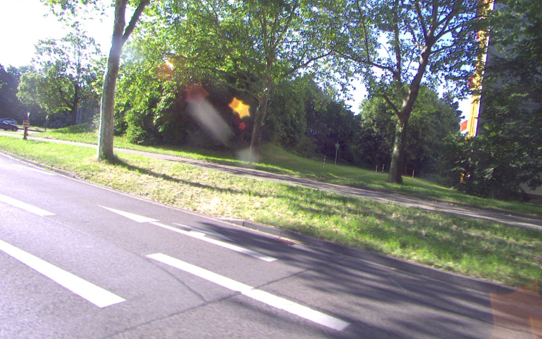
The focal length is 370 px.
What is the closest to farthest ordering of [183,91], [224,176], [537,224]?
[537,224]
[224,176]
[183,91]

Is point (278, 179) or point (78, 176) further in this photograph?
point (278, 179)

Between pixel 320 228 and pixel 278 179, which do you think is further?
pixel 278 179

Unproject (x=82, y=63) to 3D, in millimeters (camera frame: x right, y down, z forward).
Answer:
(-22755, -12401, 45355)

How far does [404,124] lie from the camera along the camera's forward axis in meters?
18.2

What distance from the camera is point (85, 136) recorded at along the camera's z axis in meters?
33.3

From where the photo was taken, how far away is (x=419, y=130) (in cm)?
4504

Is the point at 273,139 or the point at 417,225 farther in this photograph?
the point at 273,139

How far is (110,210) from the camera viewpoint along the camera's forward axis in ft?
26.8

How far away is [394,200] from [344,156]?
54367 mm

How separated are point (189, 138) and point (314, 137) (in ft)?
114

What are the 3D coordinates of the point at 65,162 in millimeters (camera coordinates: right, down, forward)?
(-8295, -300, 15268)

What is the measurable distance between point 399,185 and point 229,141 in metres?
15.2

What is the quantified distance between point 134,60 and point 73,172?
10.6m

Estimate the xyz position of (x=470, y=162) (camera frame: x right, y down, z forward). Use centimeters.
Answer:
(984, -33, 1754)

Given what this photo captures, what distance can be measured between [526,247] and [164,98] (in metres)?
24.3

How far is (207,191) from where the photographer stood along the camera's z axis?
11.7 m

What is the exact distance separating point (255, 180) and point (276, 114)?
67.4 feet

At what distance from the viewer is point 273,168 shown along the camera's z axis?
70.3 feet

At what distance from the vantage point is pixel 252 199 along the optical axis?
1049 cm

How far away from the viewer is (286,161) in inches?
1171

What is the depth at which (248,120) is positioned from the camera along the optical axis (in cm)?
3149

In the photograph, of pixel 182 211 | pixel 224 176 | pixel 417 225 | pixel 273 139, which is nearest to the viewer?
pixel 417 225
